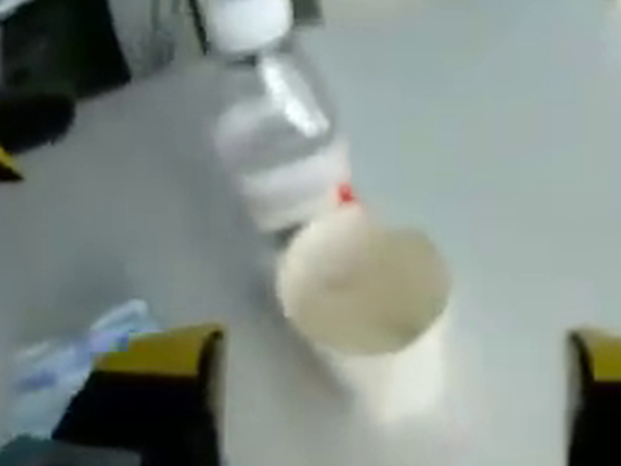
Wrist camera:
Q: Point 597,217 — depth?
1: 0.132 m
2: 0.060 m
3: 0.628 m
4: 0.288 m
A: 4
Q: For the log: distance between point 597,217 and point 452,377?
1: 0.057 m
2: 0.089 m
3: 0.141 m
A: 3
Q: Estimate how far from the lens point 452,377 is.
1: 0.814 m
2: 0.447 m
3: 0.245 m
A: 3
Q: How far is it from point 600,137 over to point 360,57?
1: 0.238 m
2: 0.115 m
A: 1
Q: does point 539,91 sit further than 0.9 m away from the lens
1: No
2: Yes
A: 1
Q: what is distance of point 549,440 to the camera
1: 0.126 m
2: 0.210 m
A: 2
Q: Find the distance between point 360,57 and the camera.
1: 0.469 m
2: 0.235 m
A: 1
